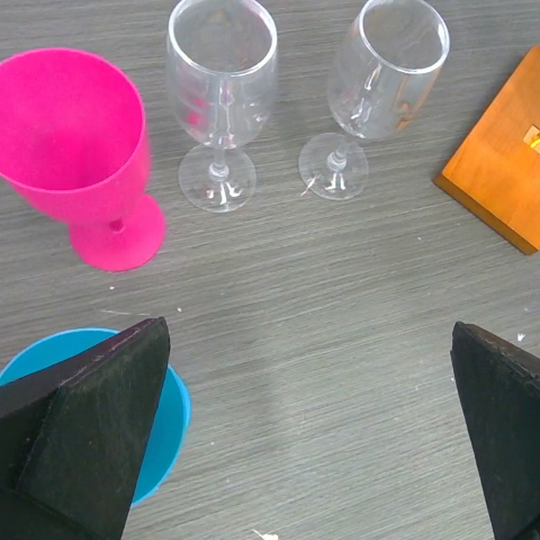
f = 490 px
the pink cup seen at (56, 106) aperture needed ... 0.080 m
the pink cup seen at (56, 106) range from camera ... 0.281 m
